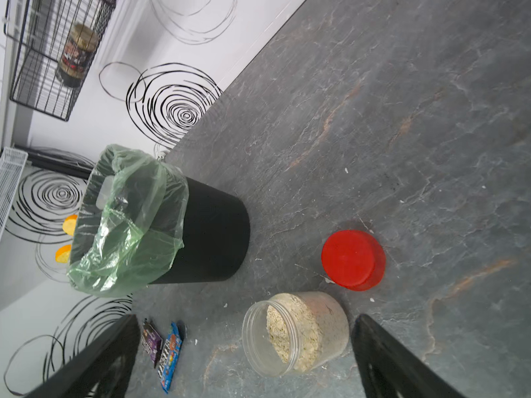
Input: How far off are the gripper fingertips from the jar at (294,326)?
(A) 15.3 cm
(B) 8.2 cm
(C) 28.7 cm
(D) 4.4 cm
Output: A
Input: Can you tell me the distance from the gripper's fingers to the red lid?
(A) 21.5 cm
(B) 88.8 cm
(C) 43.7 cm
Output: A
